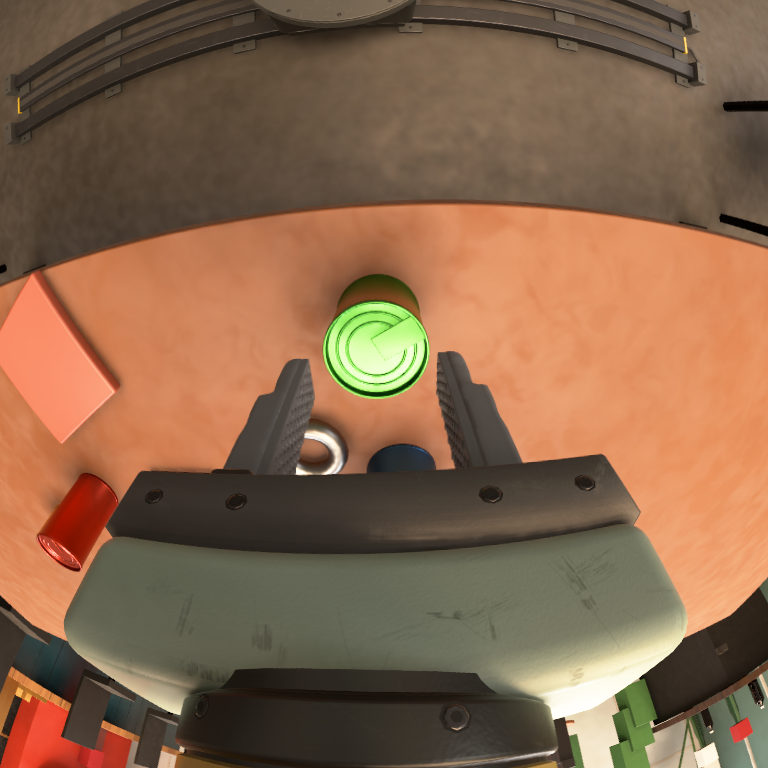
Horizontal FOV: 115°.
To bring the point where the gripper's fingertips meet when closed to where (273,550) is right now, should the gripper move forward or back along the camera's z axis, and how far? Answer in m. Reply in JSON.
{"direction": "back", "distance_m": 0.102}

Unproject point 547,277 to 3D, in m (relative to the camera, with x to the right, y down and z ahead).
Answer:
(0.108, -0.071, 0.231)

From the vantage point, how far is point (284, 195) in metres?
0.869

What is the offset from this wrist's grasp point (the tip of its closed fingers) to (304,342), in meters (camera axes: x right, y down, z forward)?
(-0.050, -0.024, 0.090)

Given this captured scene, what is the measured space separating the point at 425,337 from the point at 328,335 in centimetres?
4.8

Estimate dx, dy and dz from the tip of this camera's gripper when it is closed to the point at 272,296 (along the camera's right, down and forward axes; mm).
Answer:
(-68, -53, 73)

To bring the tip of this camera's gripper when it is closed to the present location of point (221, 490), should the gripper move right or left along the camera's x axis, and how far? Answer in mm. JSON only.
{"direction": "left", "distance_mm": 30}

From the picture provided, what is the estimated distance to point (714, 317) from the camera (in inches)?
9.45

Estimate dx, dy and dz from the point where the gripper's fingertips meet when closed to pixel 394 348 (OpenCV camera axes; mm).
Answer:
(9, -14, 26)

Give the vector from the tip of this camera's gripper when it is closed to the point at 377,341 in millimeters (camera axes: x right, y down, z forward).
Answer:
(1, -17, 25)

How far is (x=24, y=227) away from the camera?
2.704 feet

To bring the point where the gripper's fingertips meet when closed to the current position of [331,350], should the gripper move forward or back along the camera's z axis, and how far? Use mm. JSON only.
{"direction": "forward", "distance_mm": 29}

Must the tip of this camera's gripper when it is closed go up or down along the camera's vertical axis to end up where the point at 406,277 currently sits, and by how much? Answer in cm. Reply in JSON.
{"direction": "up", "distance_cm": 6.3}

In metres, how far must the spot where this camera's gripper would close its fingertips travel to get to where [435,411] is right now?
0.128

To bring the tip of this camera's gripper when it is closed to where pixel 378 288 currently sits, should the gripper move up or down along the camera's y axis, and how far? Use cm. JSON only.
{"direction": "up", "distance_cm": 4.8}

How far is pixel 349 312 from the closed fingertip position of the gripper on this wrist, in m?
0.039

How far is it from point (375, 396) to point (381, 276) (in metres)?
0.077

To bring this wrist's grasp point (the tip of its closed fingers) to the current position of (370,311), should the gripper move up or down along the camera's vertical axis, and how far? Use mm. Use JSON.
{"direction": "up", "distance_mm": 31}

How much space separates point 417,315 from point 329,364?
5.2cm

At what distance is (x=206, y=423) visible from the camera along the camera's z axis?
287 millimetres
